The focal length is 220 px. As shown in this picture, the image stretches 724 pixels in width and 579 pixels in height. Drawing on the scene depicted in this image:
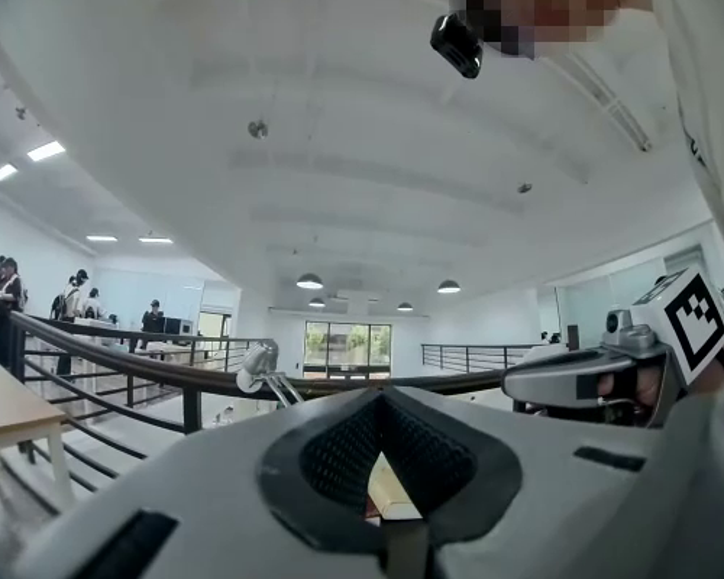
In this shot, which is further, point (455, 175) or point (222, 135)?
point (455, 175)

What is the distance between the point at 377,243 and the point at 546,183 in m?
3.832

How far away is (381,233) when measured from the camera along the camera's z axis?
15.995 ft

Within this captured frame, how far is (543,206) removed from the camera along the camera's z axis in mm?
3361

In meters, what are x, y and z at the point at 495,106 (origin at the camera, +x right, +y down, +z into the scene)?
(1.562, -2.182, 1.840)

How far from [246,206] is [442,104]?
393.9 centimetres

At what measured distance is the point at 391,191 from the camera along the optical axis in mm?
3668

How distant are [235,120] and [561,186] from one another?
5.210 m

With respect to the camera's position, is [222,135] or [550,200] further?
[550,200]

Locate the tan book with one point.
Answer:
(388, 489)

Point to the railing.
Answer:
(129,362)

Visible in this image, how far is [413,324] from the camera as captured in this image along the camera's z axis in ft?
25.528

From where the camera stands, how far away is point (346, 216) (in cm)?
444.9

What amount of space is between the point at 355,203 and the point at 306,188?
38.01 inches

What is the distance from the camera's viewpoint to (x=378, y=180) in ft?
11.316

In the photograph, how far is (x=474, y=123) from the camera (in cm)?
213.9

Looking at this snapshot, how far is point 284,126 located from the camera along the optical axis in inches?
95.17

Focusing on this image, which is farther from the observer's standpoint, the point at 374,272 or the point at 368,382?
the point at 374,272

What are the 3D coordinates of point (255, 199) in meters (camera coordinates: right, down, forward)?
(-2.103, -1.757, 3.891)
